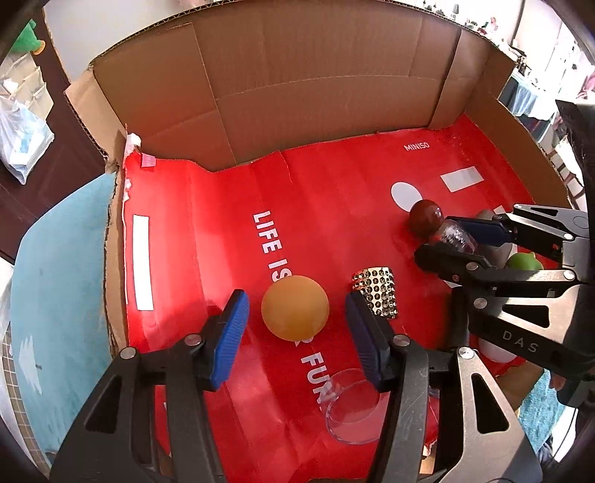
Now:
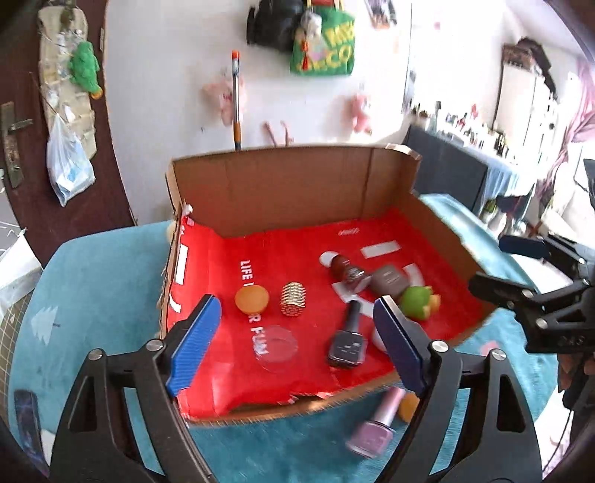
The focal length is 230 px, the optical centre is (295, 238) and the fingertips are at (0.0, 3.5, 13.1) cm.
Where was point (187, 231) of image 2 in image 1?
[138, 186]
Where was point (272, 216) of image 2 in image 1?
[298, 120]
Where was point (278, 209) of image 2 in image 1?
[310, 106]
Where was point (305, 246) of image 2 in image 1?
[360, 172]
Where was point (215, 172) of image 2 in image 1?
[177, 55]
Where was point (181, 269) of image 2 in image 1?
[143, 272]
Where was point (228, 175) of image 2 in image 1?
[204, 50]
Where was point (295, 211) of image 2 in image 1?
[338, 110]
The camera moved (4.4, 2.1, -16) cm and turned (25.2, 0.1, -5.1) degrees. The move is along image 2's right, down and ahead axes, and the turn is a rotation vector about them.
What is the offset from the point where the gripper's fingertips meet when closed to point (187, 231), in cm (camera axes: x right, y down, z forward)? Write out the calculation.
Same point in image 1: (138, 186)
Lens distortion: too large to triangulate
Depth by eye ≈ 29.9 cm
Right of the camera ≈ -15.2 cm
Down from the camera ≈ -0.9 cm
Offset = (right, down, depth) − fingertips = (-15.2, -0.9, 29.9) − (0.0, 3.5, 13.1) = (-15.2, -4.4, 16.8) cm
If I closed now, would that point be between the fingertips? no
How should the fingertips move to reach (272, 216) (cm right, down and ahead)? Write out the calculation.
Same point in image 1: (298, 120)
Lens distortion: small
Corrected for the turn = (298, 120) rotated by (-25.2, -0.1, 5.1) degrees = (302, 231)
Shift in x = 302 − 272 = 30 px
Pixels from centre = 302 − 295 = 7 px
Depth = (focal length × move right − pixels from centre × move ahead) ÷ shift = (230 × 4.4 − 7 × (-16)) ÷ 30 = (1012 − (-112)) ÷ 30 = 1124 ÷ 30 = 37.5 cm
Right of the camera = (x − centre x) × depth ÷ focal length = (272 − 295) × 37.5 ÷ 230 = -3.8 cm
Down from the camera = (y − centre y) × depth ÷ focal length = (216 − 238) × 37.5 ÷ 230 = -3.6 cm
Offset = (right, down, depth) − fingertips = (-3.8, -3.6, 37.5) − (0.0, 3.5, 13.1) = (-3.8, -7.1, 24.4) cm
If I closed now, would that point be between the fingertips? no
